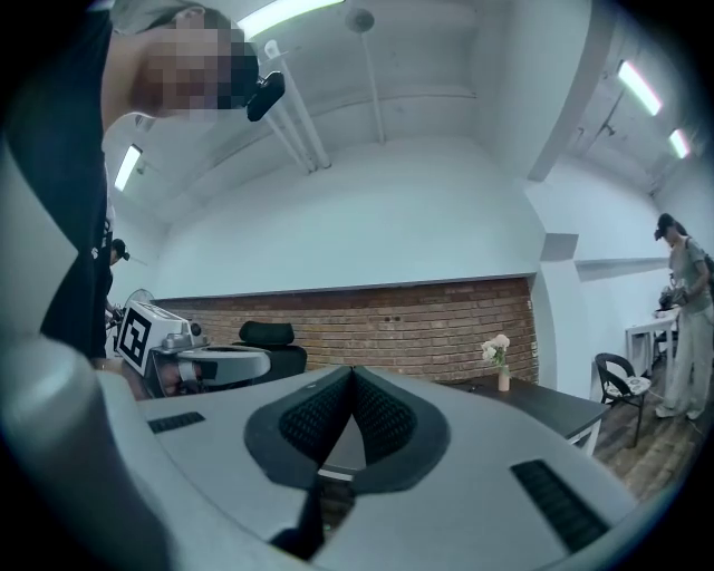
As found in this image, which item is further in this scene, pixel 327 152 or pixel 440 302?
pixel 327 152

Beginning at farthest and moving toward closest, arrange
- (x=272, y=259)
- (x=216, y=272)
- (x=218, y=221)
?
(x=218, y=221), (x=216, y=272), (x=272, y=259)

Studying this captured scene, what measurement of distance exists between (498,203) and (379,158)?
115.9 cm

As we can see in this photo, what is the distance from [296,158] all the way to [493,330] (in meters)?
2.345

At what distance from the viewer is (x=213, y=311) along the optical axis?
5.328 feet

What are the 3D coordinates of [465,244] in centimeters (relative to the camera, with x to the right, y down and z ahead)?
(75.3, -27.5, 103.7)

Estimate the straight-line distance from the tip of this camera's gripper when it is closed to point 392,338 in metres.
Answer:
1.100

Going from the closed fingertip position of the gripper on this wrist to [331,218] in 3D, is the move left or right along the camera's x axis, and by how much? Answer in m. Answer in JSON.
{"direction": "left", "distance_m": 0.206}

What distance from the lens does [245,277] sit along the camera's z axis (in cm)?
142.9

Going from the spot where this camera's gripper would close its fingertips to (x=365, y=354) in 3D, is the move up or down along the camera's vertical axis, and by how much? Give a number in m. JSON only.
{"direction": "down", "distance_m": 0.441}

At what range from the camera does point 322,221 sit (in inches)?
54.02

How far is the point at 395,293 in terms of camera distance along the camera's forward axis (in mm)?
1206

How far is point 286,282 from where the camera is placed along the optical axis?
1297 millimetres

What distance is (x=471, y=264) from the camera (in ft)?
3.263

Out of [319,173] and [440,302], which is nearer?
[440,302]

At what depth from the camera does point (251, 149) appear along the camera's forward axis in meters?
1.545

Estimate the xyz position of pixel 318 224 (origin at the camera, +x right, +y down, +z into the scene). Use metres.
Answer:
(-0.329, -0.509, 1.374)

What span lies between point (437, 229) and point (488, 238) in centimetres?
37.5

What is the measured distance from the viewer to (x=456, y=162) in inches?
48.72

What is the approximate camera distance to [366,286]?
3.783ft

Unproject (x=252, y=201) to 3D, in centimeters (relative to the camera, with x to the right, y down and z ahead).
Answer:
(-127.1, -101.3, 174.2)

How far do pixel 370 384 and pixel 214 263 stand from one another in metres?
2.295

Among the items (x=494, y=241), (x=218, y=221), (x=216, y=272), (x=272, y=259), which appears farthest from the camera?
(x=218, y=221)

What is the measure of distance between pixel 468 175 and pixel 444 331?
4.395ft

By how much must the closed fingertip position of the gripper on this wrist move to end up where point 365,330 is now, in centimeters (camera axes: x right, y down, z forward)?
(6.6, 28.0, 107.9)

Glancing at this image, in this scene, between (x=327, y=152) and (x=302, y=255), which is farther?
(x=327, y=152)

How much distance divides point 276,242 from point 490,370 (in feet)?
6.537
